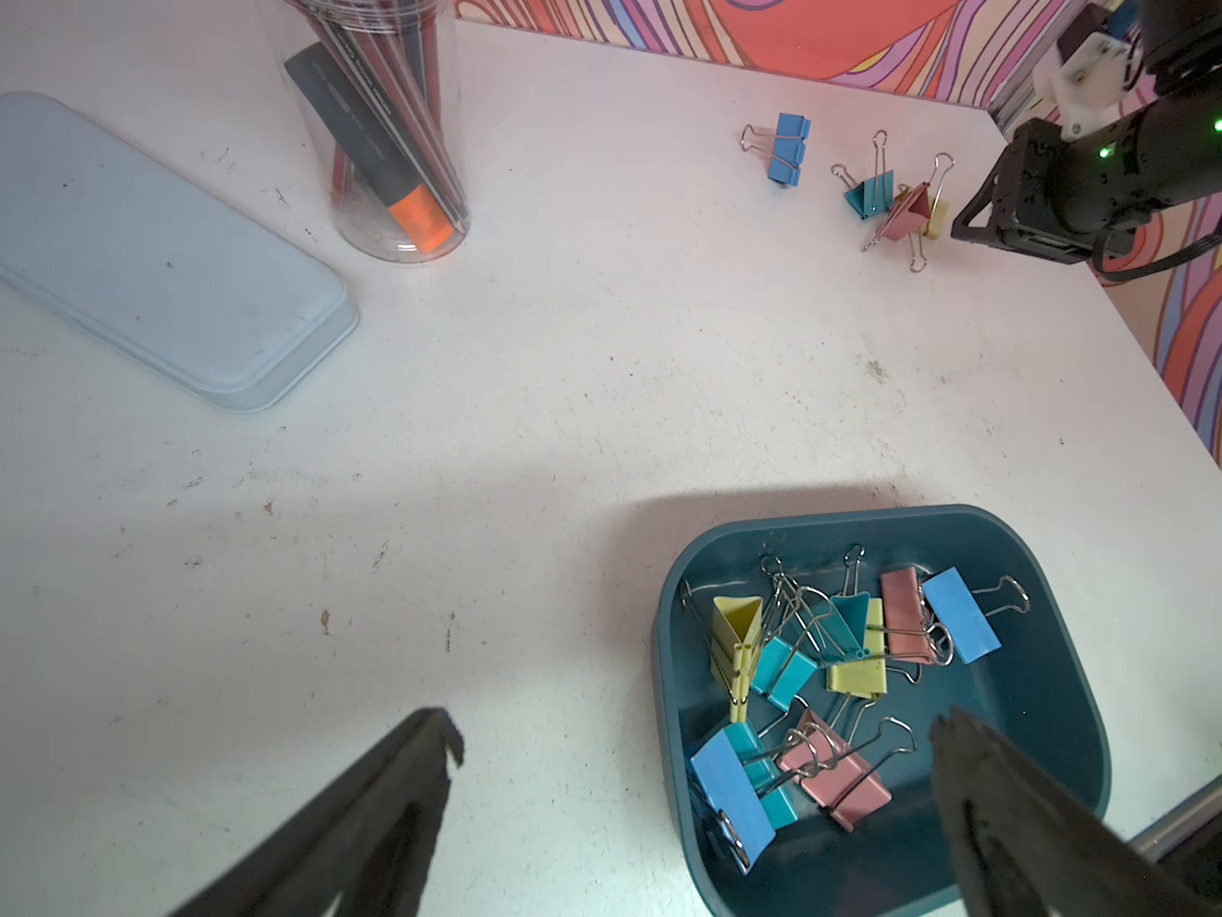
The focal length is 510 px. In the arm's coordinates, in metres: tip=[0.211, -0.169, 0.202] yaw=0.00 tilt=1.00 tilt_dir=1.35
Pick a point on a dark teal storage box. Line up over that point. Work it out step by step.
Dark teal storage box: pixel (825, 870)
Going straight down, the gripper lands at: (569, 745)
Gap right in the picture ≈ 0.124 m
Gap up in the picture ≈ -0.051 m
Picture right, in the arm's axes = (cos(yaw), sin(yaw)) = (cos(0.00), sin(0.00)) = (1.000, 0.000)
Picture up, in the arm's axes = (-sin(yaw), cos(yaw)) = (0.000, 1.000)
Move = gap right × picture right + gap up × picture up = 0.124 × (1.000, 0.000) + (-0.051) × (0.000, 1.000) = (0.124, -0.051) m
New position = tip + move = (0.211, -0.169) + (0.124, -0.051) = (0.335, -0.220) m
Length of the move = √(0.124² + (-0.051)²) = 0.134 m
Lined up to begin with (within 0.02 m)? 0.134 ≥ 0.02, so no
